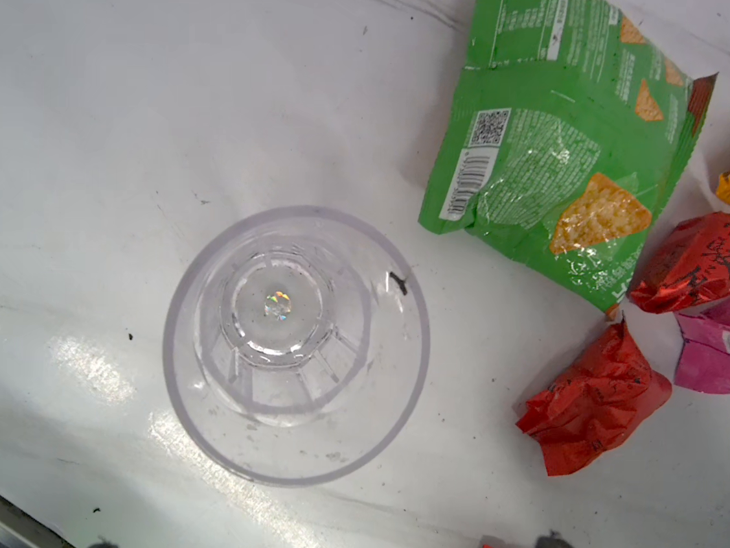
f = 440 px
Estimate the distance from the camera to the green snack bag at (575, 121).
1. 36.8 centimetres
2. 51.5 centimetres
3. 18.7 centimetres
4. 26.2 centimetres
3
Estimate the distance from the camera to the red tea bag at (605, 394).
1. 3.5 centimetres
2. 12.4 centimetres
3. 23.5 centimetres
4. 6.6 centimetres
3
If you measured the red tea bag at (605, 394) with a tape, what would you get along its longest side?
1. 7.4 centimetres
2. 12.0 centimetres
1
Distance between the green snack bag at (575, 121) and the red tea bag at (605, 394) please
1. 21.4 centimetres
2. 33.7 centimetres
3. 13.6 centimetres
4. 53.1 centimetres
3
